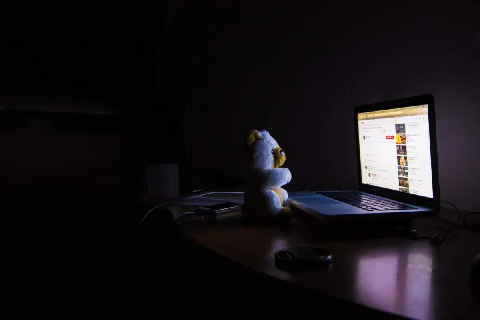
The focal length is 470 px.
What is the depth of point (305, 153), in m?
1.322
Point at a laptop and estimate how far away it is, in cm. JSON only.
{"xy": [386, 165], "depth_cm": 96.0}
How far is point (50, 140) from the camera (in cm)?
145.3
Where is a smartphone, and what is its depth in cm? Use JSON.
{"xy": [220, 208], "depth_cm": 100.1}
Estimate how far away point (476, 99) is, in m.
0.987
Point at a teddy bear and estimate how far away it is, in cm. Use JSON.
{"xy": [266, 179], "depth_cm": 88.3}
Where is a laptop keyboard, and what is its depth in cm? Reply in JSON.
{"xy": [365, 200], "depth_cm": 93.2}
